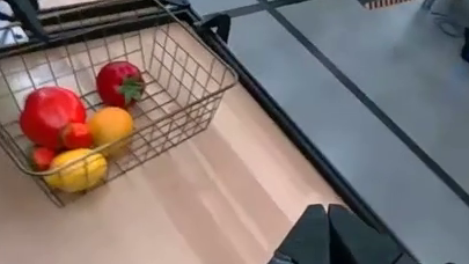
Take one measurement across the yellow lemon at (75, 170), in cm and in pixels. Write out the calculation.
True size ~ 5.3 cm
Endpoints: (75, 149), (75, 191)
Size in pixels = 191 - 149 = 42 px
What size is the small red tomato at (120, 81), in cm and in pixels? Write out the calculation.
True size ~ 6.9 cm
Endpoints: (120, 61), (120, 107)
Size in pixels = 107 - 61 = 46 px
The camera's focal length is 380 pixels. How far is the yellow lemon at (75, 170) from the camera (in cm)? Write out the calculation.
Depth = focal length * true size / size in pixels = 380 * 5.3 / 42 = 48.0 cm
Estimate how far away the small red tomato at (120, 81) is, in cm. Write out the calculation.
Depth = focal length * true size / size in pixels = 380 * 6.9 / 46 = 57.0 cm
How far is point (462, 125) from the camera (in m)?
2.324
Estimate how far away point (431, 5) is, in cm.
311.8
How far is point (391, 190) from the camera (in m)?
1.868
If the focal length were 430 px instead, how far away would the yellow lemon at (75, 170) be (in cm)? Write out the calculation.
Depth = focal length * true size / size in pixels = 430 * 5.3 / 42 = 54.3 cm
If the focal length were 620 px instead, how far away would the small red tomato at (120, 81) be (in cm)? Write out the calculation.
Depth = focal length * true size / size in pixels = 620 * 6.9 / 46 = 93.0 cm
